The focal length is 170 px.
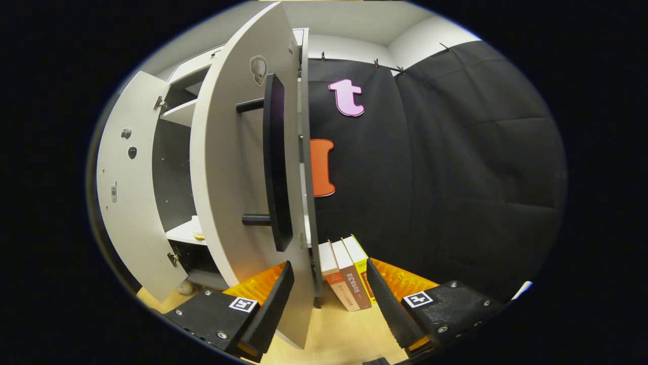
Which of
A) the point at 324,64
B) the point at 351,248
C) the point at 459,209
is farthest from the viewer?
the point at 324,64

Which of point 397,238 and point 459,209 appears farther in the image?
point 397,238

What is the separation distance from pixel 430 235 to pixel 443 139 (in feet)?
2.00

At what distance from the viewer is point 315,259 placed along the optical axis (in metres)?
0.35

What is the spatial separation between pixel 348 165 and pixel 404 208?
1.409ft

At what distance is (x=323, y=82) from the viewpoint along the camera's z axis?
2.436ft

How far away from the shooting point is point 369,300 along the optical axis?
1.263 feet

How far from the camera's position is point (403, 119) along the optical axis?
2.602 ft

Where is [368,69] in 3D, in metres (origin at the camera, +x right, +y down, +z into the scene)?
(0.287, -0.872, 0.766)

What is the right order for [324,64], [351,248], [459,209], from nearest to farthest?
[351,248]
[459,209]
[324,64]

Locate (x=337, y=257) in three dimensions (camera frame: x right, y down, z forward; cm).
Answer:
(3.5, 22.0, 40.5)

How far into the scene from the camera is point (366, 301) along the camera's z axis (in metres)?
0.39

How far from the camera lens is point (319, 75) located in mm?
734

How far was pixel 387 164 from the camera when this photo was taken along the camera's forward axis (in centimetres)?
81.5

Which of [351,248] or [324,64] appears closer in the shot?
[351,248]

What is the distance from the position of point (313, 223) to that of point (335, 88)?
2.720 ft

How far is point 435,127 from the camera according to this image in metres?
0.67

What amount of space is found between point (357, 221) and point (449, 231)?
1.741ft

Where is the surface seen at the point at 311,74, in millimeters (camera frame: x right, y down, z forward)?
(-77, -740, 727)

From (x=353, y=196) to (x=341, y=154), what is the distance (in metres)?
0.25

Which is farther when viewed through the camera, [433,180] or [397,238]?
[397,238]

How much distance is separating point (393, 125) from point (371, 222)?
2.066ft

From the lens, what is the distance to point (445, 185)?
0.67 m
